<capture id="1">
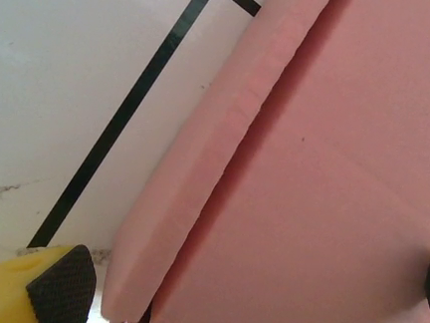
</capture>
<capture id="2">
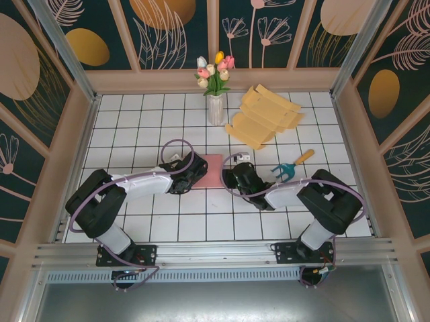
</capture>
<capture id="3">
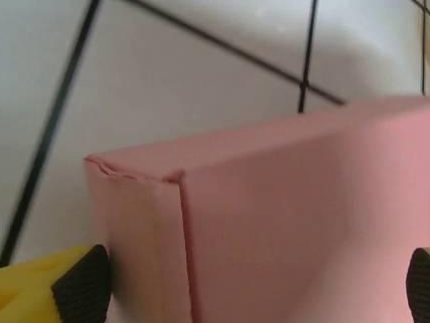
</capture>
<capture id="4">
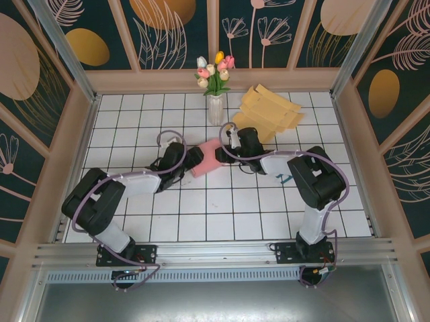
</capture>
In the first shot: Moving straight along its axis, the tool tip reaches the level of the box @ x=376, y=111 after 1.8 cm.
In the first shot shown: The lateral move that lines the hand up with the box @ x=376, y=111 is 2.8 cm right.
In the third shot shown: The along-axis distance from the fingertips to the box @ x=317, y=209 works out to 1.4 cm.
